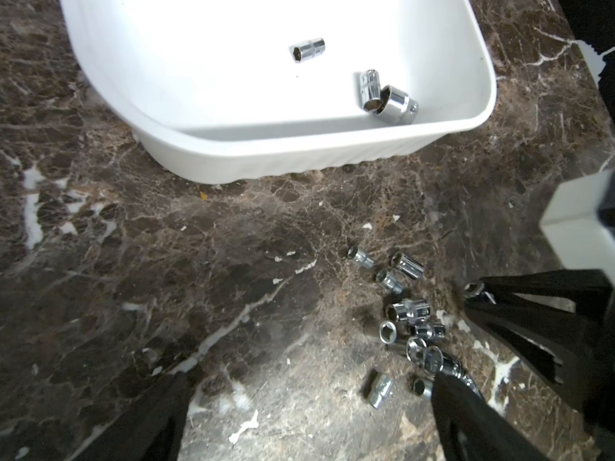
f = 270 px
The fingertips will meet the white storage box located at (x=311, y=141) after a gripper-frame move of 2 millimetres left, 67 millimetres up and 68 millimetres forward.
